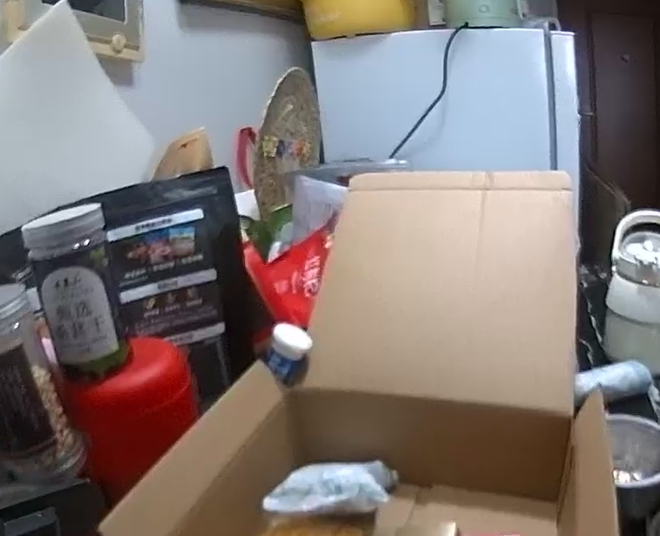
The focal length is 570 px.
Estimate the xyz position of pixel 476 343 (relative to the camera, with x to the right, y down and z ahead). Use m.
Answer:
(0.118, 0.058, 0.445)

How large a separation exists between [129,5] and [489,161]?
70.1 centimetres

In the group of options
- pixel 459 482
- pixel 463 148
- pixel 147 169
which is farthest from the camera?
pixel 463 148

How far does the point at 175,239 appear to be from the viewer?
1.562 ft

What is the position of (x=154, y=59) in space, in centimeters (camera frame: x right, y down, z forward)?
(-24.6, -31.4, 76.3)

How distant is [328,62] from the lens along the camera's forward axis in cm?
110.9

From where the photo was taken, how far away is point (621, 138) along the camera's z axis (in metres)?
3.441

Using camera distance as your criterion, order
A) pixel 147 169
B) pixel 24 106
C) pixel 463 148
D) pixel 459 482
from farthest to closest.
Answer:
pixel 463 148, pixel 147 169, pixel 24 106, pixel 459 482

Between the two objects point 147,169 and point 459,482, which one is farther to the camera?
point 147,169

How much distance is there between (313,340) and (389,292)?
7.8 centimetres

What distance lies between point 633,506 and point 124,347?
401 mm

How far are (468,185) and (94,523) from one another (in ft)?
1.576

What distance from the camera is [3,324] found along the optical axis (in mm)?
309

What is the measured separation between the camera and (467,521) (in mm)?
400

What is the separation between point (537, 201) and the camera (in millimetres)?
516

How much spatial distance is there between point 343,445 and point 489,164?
2.486 ft

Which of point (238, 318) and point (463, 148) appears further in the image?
point (463, 148)

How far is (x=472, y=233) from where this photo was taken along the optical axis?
514 millimetres

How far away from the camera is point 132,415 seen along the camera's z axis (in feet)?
1.224

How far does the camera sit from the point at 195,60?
2.831 ft

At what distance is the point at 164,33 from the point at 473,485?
2.412ft

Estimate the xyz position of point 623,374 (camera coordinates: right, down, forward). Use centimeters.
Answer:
(32.1, 10.0, 55.5)

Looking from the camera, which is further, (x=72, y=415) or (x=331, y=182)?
(x=331, y=182)
